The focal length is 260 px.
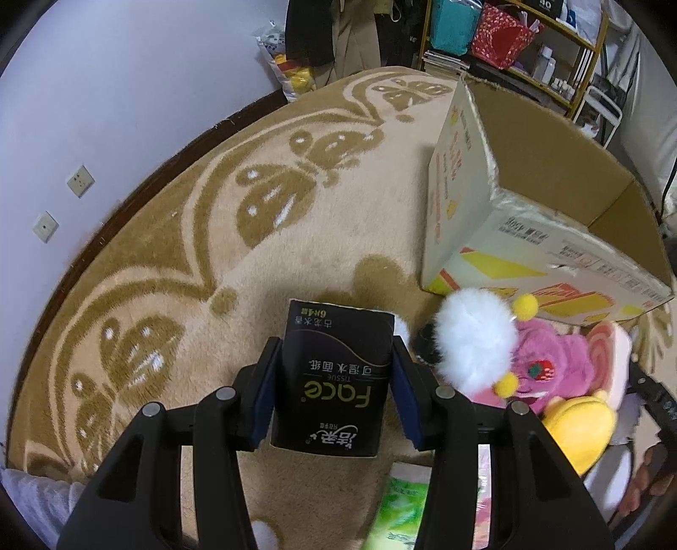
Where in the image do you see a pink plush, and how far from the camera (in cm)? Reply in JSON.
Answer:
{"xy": [550, 363], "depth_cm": 11.1}

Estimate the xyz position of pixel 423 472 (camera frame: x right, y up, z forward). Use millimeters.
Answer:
(49, -109, 108)

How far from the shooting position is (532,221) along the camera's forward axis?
86 millimetres

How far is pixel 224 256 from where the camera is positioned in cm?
21.2

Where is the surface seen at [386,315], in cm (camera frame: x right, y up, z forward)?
(2.1, -1.6, 10.5)

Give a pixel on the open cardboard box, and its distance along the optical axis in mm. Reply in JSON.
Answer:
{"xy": [457, 181], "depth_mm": 134}

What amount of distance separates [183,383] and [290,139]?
276mm

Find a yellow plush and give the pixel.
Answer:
(580, 427)

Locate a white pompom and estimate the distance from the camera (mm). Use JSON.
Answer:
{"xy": [473, 338], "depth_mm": 121}

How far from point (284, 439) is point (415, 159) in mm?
267

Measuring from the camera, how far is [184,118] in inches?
29.98

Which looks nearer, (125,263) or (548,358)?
(548,358)

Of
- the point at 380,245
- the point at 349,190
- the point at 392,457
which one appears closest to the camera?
the point at 392,457

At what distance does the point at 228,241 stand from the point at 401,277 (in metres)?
0.15

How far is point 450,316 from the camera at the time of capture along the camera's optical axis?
0.13 metres

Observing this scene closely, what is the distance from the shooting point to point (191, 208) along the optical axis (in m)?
0.23

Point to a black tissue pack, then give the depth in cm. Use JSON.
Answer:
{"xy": [334, 380], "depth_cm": 9.2}

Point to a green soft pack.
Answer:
[397,508]

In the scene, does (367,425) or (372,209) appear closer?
(367,425)

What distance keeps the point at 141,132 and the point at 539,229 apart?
1.08m

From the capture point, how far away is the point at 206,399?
0.07 metres

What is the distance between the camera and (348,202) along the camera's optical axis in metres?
0.22

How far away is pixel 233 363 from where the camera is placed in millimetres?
157
